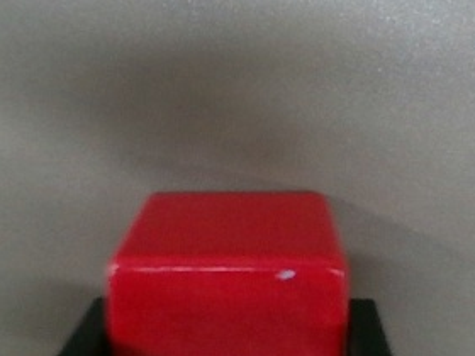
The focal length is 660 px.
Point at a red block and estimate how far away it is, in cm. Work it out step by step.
Position in the image: (226, 282)
Opposite edges: (109, 334), (343, 334)
Span in the image = 343 - 109 = 234 px
Physical span ~ 4.9 cm
Distance = focal length * physical span / span in the image = 660 * 4.9 / 234 = 13.8 cm
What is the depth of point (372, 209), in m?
0.184
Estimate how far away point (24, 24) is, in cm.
17.4
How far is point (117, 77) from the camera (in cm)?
17.7
